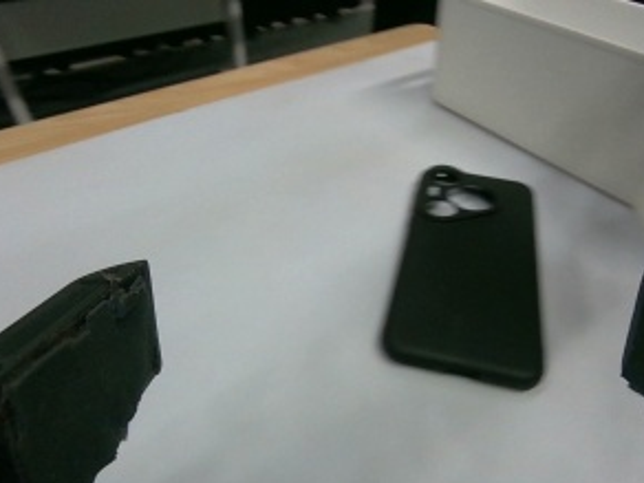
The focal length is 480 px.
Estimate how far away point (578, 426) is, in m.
0.21
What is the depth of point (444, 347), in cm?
22.5
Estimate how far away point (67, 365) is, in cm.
6.4
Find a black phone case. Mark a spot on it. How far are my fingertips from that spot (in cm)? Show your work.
Where the fingertips would meet: pixel (387, 297), depth ≈ 11.4 cm
Black phone case: pixel (470, 283), depth ≈ 25.5 cm
Ahead = object depth - fingertip depth = 25.5 - 11.4 = 14.1 cm
Right of the fingertips ≈ 5.6 cm
Down from the fingertips ≈ 0.2 cm
Straight-line distance = √(ahead² + right² + down²) = √(14.1² + 5.6² + 0.2²) = 15.2 cm
